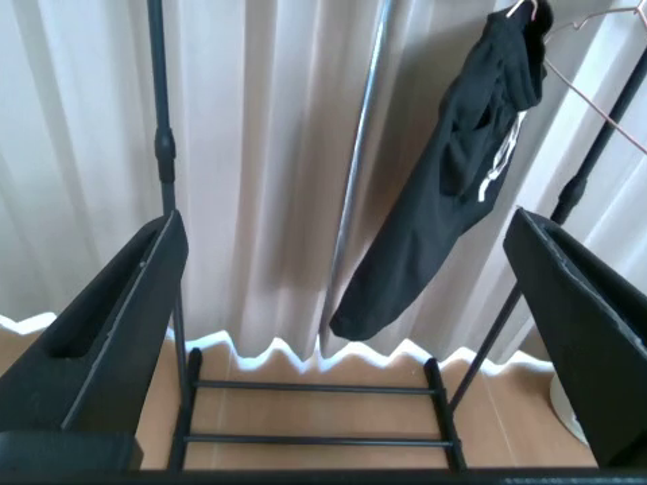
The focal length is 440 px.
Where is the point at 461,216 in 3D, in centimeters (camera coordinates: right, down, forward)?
(25.7, -5.0, 83.1)

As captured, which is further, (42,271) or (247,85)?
(42,271)

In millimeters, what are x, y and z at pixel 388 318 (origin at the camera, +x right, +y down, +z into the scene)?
(109, 127, 745)

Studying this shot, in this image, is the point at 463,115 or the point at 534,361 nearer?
the point at 463,115

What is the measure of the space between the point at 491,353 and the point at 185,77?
4.069 feet

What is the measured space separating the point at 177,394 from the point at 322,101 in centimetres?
92.0

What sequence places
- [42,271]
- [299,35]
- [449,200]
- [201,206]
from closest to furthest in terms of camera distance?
[449,200] → [299,35] → [201,206] → [42,271]

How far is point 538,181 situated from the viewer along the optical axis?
1.10 m

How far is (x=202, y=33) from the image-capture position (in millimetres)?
799

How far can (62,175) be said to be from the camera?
39.87 inches

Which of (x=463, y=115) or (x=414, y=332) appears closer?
(x=463, y=115)

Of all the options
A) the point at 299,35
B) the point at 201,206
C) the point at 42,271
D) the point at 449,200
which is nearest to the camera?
the point at 449,200

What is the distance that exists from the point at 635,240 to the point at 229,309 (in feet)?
3.71

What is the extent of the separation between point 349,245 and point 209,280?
414 millimetres

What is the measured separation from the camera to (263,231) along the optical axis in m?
1.08

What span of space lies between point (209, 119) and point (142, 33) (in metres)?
0.20

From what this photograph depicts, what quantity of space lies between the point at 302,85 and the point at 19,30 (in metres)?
0.54

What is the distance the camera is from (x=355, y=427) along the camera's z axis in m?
1.28

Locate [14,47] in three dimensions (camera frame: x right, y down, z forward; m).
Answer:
(-0.592, -0.373, 0.831)

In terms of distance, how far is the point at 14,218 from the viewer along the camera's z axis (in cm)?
110.0

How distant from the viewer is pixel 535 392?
4.787 feet

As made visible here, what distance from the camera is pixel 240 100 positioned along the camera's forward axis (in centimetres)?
89.7

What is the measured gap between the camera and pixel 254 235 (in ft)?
3.57
